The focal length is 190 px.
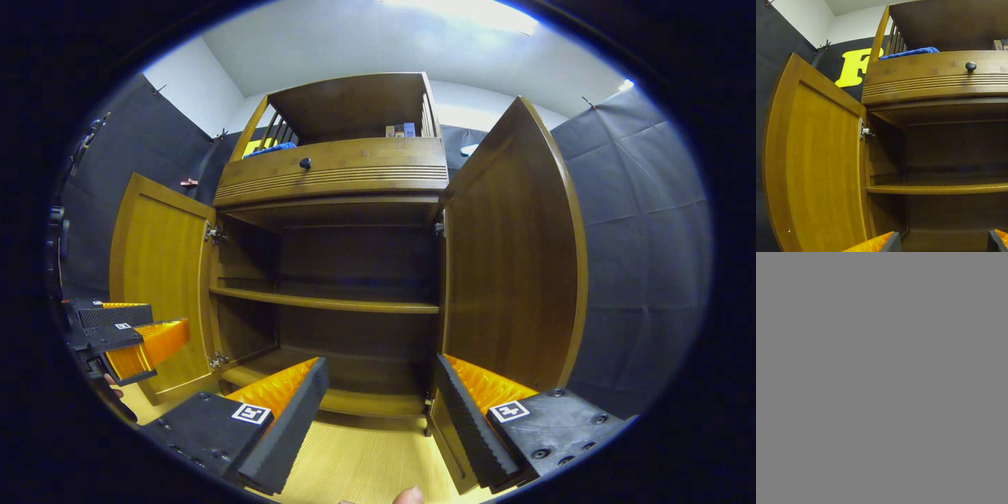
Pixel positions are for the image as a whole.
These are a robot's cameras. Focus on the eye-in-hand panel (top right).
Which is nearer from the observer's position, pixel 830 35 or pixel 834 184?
pixel 834 184

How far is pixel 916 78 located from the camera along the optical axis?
46.7cm

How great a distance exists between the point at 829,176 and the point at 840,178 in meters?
0.044

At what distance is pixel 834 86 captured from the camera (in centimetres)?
34.7

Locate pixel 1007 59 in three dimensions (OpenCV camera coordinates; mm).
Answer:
(307, -215, 377)

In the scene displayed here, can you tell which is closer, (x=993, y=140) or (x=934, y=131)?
(x=993, y=140)

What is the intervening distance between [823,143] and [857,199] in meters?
0.183

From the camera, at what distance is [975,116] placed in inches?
22.78

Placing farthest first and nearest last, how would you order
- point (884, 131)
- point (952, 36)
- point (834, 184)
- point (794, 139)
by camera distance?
1. point (952, 36)
2. point (884, 131)
3. point (834, 184)
4. point (794, 139)

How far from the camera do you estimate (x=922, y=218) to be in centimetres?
72.3

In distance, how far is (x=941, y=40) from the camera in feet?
2.878

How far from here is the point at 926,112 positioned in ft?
1.783

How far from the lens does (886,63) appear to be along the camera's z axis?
529 mm

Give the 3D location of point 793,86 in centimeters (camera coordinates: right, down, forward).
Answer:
(-12.9, -6.5, 23.6)

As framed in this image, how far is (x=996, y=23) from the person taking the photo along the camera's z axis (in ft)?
2.071

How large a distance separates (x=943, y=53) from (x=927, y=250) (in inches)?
29.53

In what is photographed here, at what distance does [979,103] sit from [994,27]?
2.058ft
